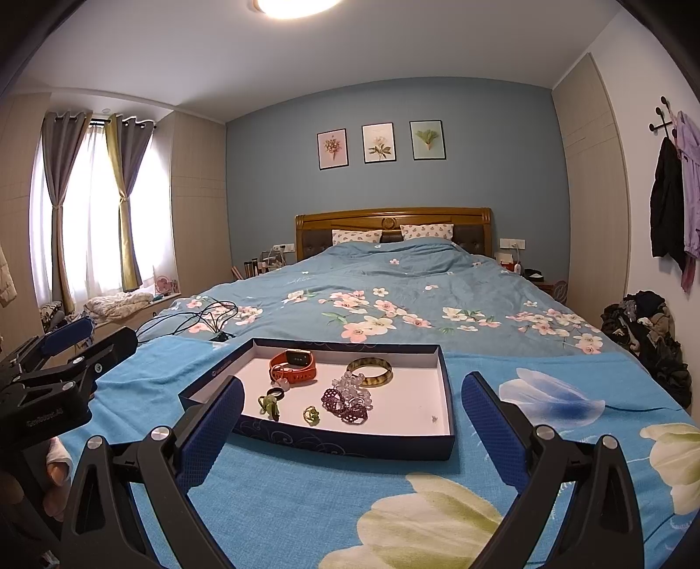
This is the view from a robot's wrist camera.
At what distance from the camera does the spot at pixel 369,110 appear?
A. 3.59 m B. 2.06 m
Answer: B.
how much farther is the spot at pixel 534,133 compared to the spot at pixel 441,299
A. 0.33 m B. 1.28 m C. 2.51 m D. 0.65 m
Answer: D.
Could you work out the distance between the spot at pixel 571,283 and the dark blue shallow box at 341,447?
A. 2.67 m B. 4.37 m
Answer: A.
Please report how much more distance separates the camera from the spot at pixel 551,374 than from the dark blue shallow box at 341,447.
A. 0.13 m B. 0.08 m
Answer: B.
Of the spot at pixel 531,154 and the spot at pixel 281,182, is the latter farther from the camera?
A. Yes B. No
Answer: A.
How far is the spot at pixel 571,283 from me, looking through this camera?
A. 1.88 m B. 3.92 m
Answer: A.
